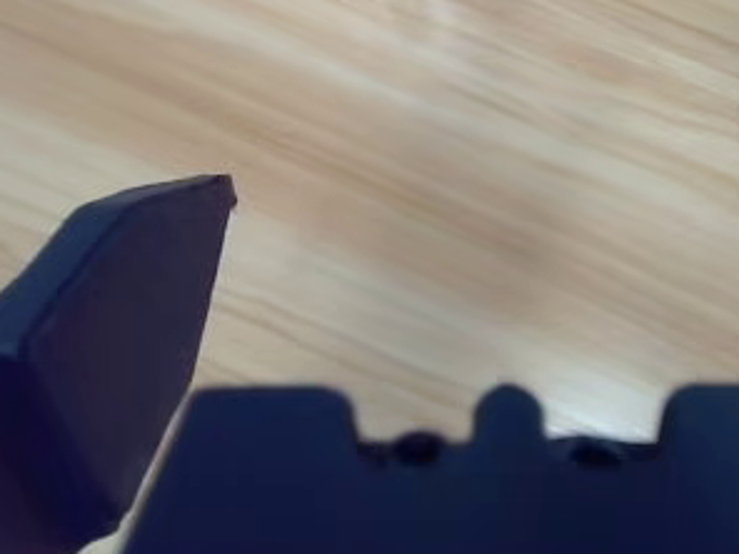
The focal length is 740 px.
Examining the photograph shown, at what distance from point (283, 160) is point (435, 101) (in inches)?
3.28

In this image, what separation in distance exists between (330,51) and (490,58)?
84 mm

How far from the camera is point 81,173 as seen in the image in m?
0.406

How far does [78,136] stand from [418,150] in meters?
0.173

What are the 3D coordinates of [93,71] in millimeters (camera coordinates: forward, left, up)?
(412, 141, 108)

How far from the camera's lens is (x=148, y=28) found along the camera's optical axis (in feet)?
1.347

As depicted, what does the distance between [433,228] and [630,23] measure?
152mm

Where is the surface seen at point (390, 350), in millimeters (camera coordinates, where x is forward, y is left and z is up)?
(369, -11, -36)

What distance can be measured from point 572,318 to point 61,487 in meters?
0.295

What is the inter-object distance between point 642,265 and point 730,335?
0.054m

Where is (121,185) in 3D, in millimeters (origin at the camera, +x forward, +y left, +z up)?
(402, 123, 47)

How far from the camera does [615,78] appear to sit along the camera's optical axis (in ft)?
1.200

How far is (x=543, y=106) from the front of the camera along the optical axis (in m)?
0.371

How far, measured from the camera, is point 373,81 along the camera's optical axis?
0.387m

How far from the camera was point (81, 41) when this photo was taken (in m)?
0.416

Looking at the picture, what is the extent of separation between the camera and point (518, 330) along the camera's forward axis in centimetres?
35.9

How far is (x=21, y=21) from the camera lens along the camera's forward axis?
42.3 cm

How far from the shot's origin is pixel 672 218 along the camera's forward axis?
0.352 meters
